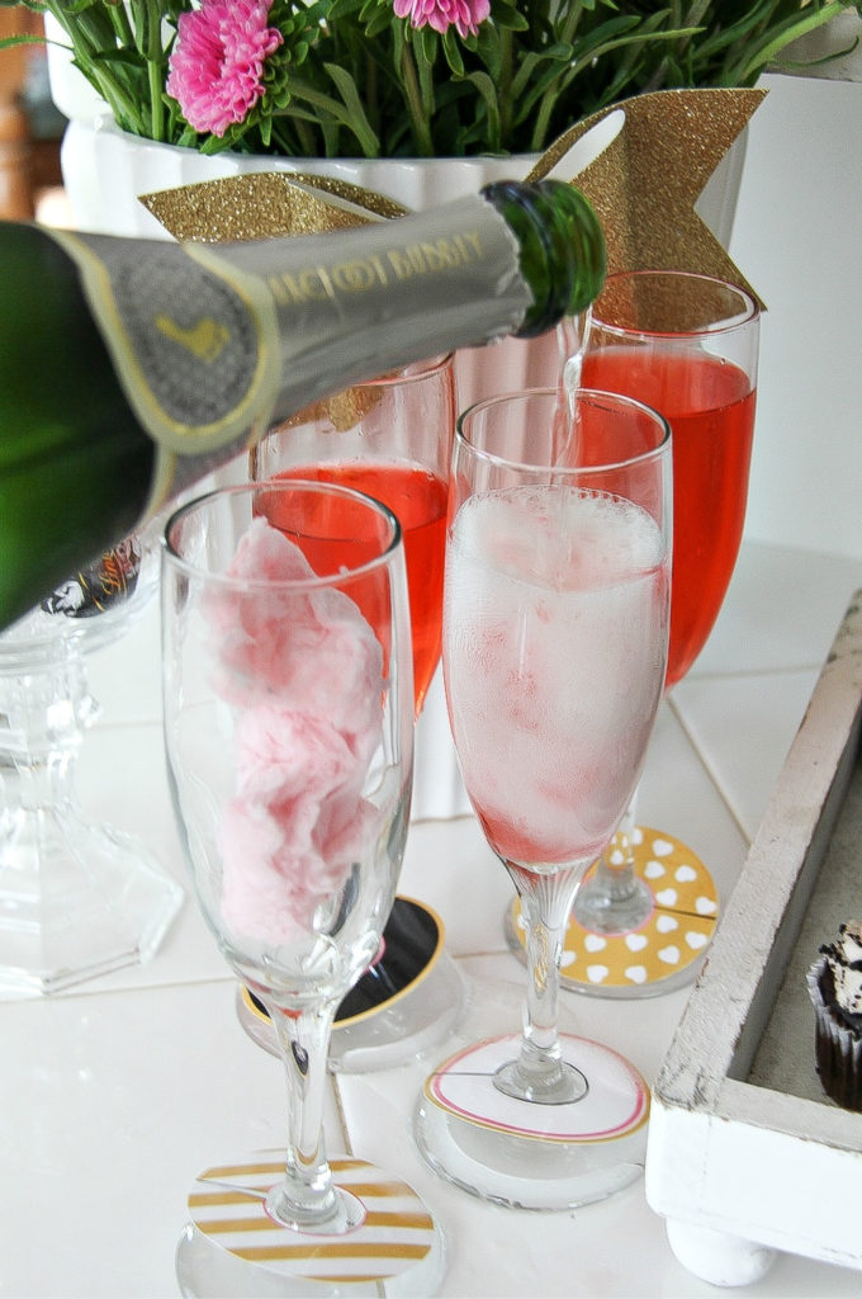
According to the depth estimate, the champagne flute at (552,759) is 54 cm from the camera.
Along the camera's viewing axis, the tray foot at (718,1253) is 56 cm out.
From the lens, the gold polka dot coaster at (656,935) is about 68 cm away.
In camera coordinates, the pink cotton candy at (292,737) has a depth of 48 cm.
